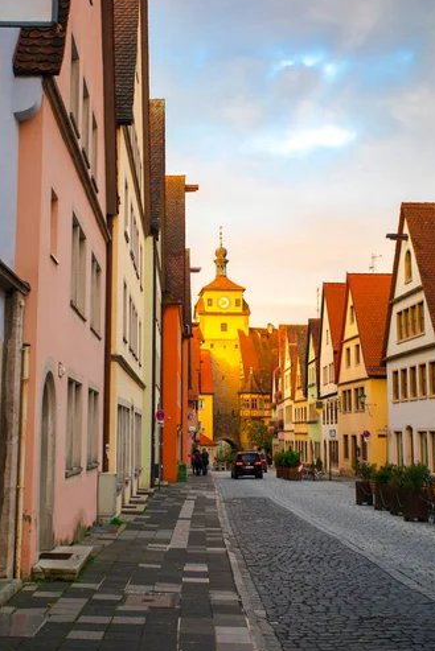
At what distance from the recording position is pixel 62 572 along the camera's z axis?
9773 millimetres

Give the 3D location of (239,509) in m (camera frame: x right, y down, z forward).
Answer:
(0.61, 5.01, 23.97)

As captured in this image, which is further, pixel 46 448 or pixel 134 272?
pixel 134 272

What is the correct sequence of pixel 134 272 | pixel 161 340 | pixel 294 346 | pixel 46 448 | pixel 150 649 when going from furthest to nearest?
1. pixel 294 346
2. pixel 161 340
3. pixel 134 272
4. pixel 46 448
5. pixel 150 649

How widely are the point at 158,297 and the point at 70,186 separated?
23.4 m

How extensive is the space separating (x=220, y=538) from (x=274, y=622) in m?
7.36

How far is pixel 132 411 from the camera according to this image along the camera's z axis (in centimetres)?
2456

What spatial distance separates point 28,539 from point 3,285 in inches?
109

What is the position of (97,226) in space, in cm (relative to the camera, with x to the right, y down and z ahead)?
(-225, -186, 1632)

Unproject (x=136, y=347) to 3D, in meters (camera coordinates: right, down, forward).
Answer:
(-2.47, 0.69, 26.83)

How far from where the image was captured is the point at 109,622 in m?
7.86

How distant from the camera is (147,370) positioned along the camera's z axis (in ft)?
103

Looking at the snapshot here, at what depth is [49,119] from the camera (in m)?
10.6

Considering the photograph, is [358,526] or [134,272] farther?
[134,272]

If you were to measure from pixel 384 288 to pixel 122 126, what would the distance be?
3251 centimetres

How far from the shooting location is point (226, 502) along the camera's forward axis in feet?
87.9

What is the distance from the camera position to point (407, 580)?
11.1 metres

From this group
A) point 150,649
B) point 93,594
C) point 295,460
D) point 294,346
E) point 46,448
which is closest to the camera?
point 150,649

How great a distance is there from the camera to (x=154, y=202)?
31.9 meters

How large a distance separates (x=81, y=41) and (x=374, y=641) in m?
9.83

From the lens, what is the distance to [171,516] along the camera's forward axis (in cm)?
1972

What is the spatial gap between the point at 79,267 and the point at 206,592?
6560 millimetres

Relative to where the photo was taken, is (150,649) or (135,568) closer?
(150,649)
